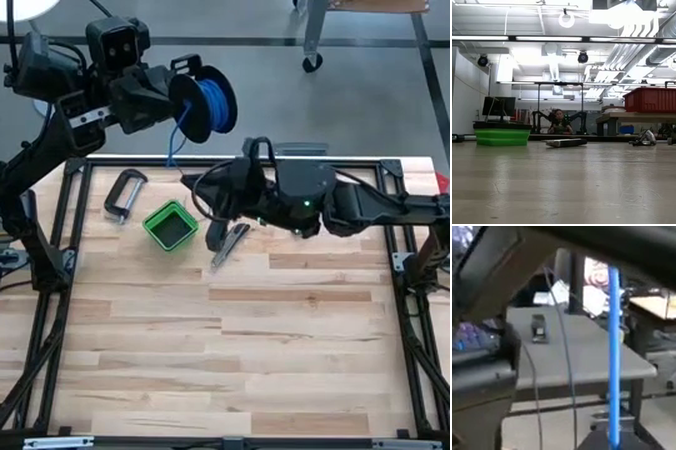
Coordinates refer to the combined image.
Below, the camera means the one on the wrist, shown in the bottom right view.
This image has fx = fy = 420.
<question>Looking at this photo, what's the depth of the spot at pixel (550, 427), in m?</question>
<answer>about 2.673 meters</answer>
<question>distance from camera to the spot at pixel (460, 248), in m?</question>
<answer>about 1.039 meters</answer>
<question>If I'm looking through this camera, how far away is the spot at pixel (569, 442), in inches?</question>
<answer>about 98.3 inches</answer>
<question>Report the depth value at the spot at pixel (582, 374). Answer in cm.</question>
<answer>about 87.5 centimeters</answer>
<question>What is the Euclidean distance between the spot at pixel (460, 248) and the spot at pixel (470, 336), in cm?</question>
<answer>about 70.4 centimeters</answer>
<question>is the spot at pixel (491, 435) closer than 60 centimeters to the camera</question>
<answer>yes</answer>
